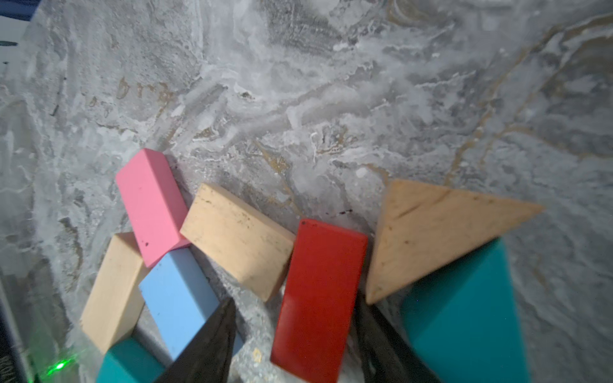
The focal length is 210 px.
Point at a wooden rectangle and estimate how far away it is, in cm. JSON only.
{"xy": [237, 238], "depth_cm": 9.4}
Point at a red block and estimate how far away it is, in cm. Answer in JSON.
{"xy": [318, 298], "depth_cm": 7.8}
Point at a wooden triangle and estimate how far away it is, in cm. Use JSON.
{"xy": [431, 228], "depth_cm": 6.5}
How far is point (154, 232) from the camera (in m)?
0.111
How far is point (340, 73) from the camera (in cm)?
10.4
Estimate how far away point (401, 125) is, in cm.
9.3
